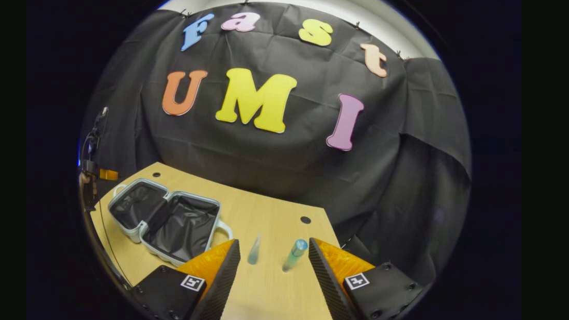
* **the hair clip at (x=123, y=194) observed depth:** hair clip not found
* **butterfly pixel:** not found
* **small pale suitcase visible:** YES
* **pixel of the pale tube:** (x=255, y=249)
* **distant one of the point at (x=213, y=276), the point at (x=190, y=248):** the point at (x=190, y=248)
